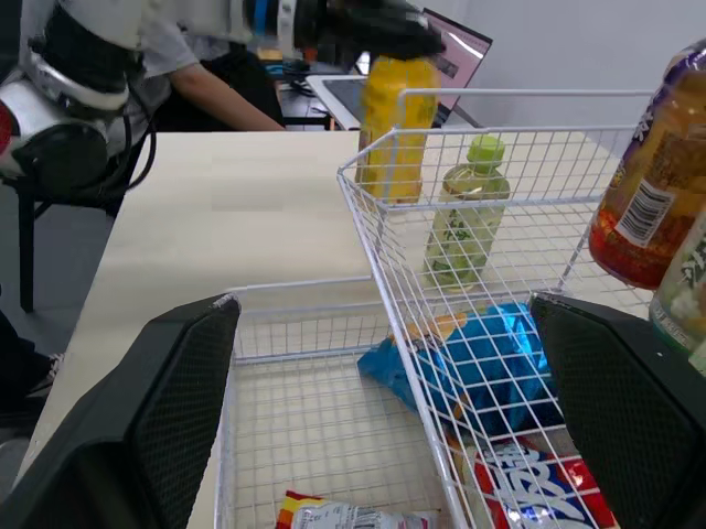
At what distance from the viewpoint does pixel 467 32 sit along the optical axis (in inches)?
39.73

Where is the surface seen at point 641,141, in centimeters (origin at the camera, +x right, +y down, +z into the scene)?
(14.4, -6.2, 21.6)

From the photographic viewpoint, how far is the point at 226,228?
0.484m

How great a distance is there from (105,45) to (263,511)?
1.077 ft

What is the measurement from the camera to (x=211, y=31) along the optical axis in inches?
12.28

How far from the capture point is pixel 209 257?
0.446m

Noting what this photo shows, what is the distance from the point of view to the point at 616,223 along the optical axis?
0.767 ft

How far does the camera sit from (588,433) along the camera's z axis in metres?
0.079

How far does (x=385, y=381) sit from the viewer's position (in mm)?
307

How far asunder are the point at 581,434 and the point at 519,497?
15.4cm

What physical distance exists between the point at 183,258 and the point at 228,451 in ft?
0.741

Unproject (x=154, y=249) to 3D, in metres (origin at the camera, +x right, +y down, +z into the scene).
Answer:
(-0.209, -0.016, 0.449)

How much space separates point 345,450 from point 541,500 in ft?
0.443

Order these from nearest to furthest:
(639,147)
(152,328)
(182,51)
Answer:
(152,328), (639,147), (182,51)

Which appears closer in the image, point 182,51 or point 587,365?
point 587,365

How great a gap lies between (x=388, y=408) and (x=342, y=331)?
82 millimetres

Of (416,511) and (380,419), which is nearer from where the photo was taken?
(416,511)

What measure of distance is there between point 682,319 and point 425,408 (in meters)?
0.135

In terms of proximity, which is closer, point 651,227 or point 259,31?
point 651,227

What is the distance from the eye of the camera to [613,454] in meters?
0.072

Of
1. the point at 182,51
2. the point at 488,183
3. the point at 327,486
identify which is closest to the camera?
the point at 327,486

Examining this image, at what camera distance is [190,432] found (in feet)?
0.235

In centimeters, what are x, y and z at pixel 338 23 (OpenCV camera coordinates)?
(-1.2, -17.0, 30.1)
